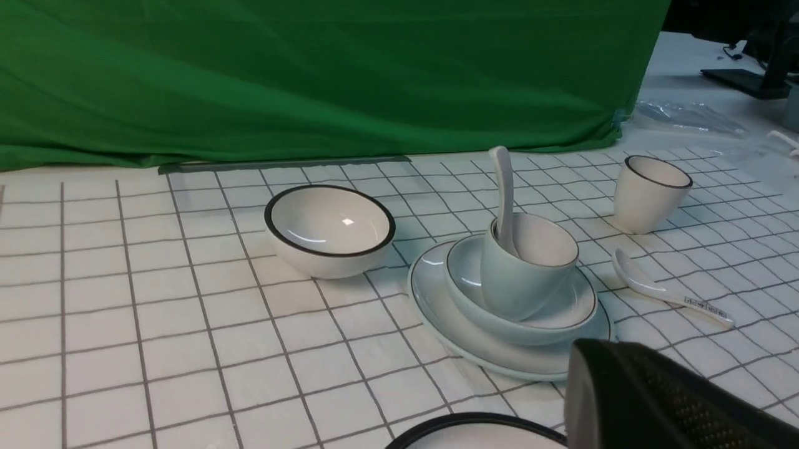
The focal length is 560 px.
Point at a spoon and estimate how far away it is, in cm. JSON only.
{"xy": [631, 273], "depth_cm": 57.4}
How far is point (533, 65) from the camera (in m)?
0.759
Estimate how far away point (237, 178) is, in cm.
60.8
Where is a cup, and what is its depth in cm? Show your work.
Position in the image: (522, 279)
Opposite edges: (482, 248), (561, 286)
Span in the image = √((561 − 482)² + (286 − 248)²) = 88 px
Physical span ≈ 6.7 cm
Depth = focal length × physical span / span in the image = 560 × 6.7 / 88 = 42.6 cm
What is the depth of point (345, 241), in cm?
51.6
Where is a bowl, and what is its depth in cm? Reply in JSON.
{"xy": [331, 226], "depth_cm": 52.5}
